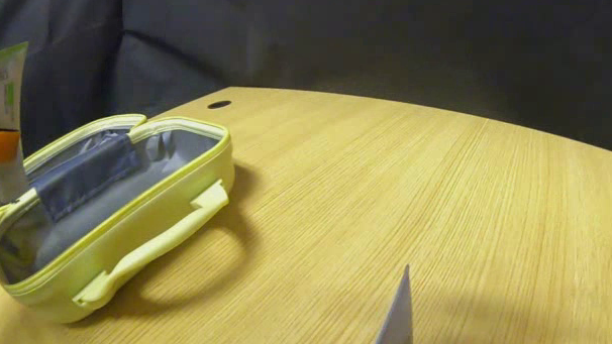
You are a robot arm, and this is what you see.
Prompt: From where this photo was taken, how far away is the spot at 340,192? (Unit: cm) Tell me briefly.
Response: The spot at 340,192 sits about 34.6 centimeters away.

Prompt: Find the depth of the spot at 351,335. (Unit: cm) Tell me briefly.
Response: Around 19.3 centimeters.

Prompt: Please tell me the depth of the spot at 489,202 as seen from the camera. (Unit: cm) Tell me briefly.
Response: Somewhere near 29.3 centimeters.

Prompt: Camera distance of the spot at 279,40? (Unit: cm) Tell me briefly.
Response: About 65.3 centimeters from the camera.

Prompt: Distance from camera to the spot at 315,175: does it exceed 30 centimeters?
Response: yep

Prompt: The spot at 594,268 and the spot at 519,76: which one is nearer to the camera? Tell me briefly.
Response: The spot at 594,268 is nearer the lens.

Prompt: What's the straight distance from the spot at 279,40 over to the spot at 340,192? (Unit: cm) Tell me briefly.
Response: About 47.5 centimeters.

Prompt: The spot at 519,76 and the spot at 594,268: distance? (Unit: cm) Tell me briefly.
Response: My estimate is 34.6 centimeters.

